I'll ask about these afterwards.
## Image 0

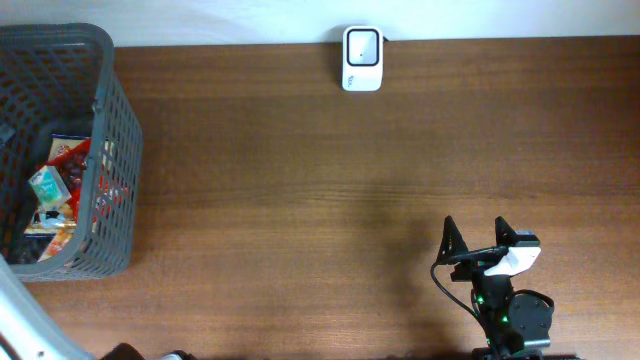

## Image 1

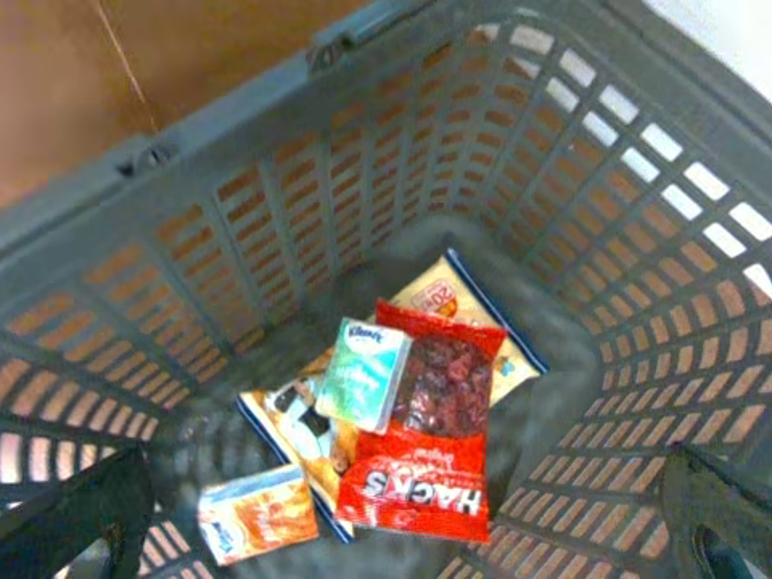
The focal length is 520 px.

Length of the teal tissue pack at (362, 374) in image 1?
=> 2.8 inches
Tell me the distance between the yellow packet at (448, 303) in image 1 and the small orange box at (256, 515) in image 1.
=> 8.6 inches
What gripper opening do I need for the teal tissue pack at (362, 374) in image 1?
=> 2.0 inches
